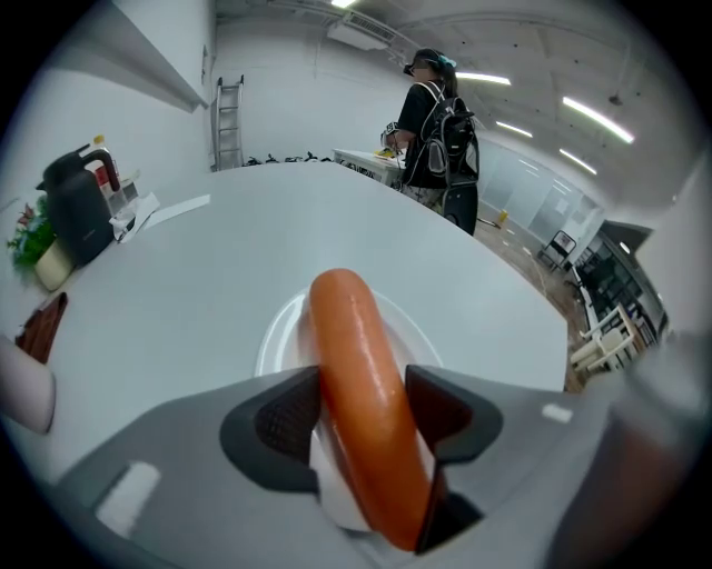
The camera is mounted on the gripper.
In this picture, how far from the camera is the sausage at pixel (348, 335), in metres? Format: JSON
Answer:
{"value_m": 0.105}
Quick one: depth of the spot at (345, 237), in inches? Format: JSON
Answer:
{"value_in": 9.2}
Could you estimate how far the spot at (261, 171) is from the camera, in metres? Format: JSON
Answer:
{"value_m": 0.447}
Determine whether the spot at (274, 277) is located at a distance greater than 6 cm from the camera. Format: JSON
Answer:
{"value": true}
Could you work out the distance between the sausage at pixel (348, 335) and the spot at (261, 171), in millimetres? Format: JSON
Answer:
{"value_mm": 617}
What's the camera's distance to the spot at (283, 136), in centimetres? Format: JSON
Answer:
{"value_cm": 216.2}
